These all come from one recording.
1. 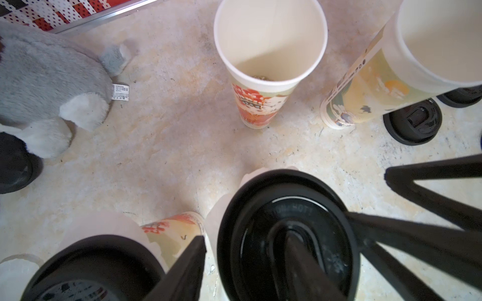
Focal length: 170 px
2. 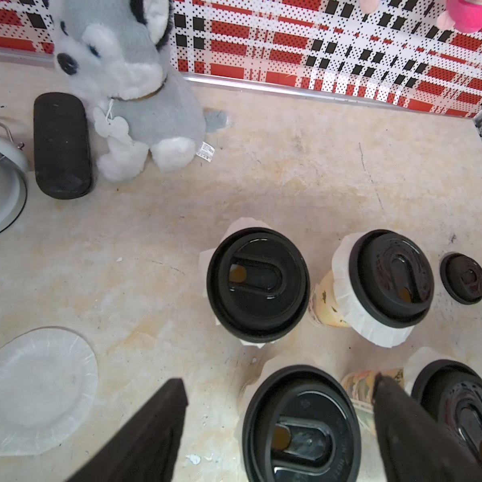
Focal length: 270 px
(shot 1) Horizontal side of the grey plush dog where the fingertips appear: right
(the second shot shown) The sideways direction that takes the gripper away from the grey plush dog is right.
